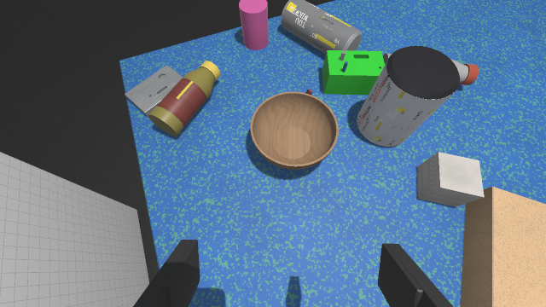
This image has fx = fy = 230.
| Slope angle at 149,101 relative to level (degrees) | 1 |
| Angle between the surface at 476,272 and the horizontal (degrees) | 90 |
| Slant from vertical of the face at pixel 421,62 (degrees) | 90 |
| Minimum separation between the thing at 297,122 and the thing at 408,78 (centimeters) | 4 |
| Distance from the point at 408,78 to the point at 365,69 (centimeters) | 11 |
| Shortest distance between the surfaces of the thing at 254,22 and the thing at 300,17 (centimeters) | 3 |
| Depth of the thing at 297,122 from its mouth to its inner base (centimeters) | 4 |
